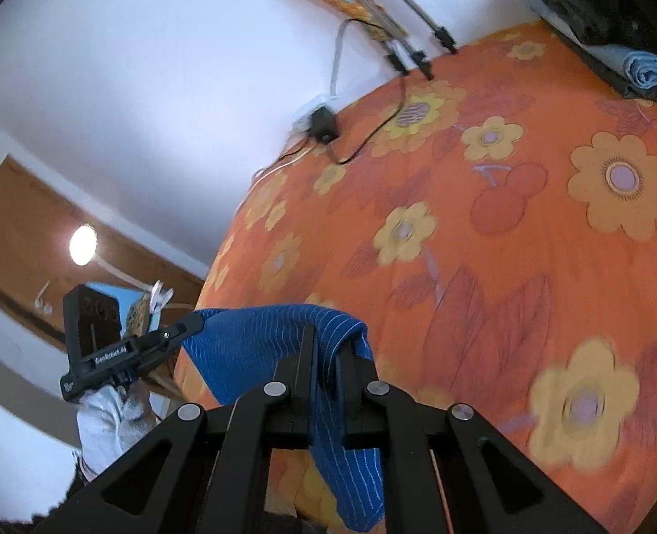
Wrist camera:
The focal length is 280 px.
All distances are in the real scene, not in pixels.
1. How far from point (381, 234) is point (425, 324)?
~10.8 centimetres
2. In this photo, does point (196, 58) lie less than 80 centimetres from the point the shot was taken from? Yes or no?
Yes
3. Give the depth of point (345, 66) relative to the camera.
~42.9 centimetres
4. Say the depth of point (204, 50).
~42.3 centimetres
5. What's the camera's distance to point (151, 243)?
~156.5 centimetres
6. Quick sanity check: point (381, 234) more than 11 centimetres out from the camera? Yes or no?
Yes
